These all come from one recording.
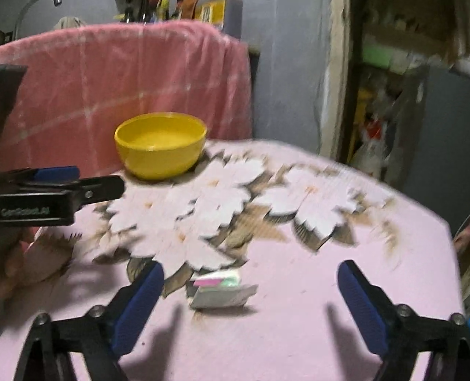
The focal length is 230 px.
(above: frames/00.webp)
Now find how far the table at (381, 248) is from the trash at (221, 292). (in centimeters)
roughly 13.5 centimeters

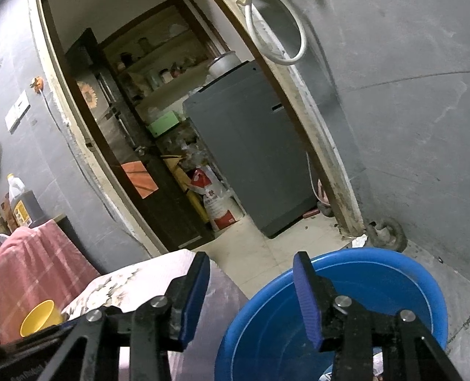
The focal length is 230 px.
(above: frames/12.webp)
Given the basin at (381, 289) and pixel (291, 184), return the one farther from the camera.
pixel (291, 184)

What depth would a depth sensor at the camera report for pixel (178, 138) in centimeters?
roughly 173.9 centimeters

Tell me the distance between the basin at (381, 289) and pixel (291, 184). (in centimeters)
roughly 90.5 centimeters

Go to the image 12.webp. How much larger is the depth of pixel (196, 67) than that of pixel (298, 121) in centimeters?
roughly 97.5 centimeters

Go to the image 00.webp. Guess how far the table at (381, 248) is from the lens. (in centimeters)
roughly 15.4 centimeters

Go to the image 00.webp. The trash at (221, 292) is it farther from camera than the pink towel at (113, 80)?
no

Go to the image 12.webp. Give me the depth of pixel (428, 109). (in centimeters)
roughly 32.4 centimeters

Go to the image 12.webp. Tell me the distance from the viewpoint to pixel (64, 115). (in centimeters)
roughly 60.0 centimeters

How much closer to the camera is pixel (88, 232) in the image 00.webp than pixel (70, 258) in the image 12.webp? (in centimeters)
38.2 centimeters

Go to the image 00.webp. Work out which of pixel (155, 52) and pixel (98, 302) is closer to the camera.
pixel (98, 302)

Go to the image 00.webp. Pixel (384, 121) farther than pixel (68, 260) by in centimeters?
roughly 103.7 centimeters

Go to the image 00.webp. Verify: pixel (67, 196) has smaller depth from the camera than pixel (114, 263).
yes

